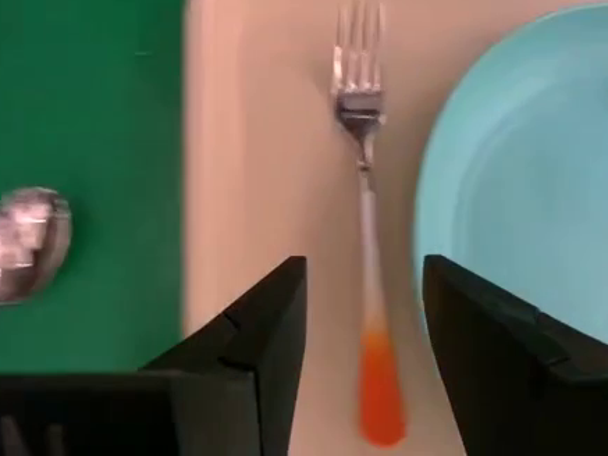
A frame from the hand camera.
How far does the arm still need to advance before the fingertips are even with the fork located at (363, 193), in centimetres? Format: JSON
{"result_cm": 10.3}
